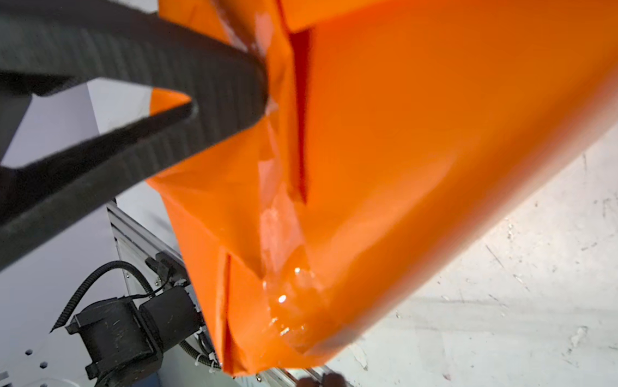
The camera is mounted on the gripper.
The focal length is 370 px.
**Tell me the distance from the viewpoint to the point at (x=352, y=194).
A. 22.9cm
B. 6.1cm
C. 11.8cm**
B

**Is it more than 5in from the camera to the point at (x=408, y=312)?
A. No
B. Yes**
B

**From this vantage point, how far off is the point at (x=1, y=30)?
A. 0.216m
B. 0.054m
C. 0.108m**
B

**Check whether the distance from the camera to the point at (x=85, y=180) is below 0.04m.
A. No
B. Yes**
A

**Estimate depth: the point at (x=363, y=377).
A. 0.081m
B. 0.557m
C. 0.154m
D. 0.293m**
D

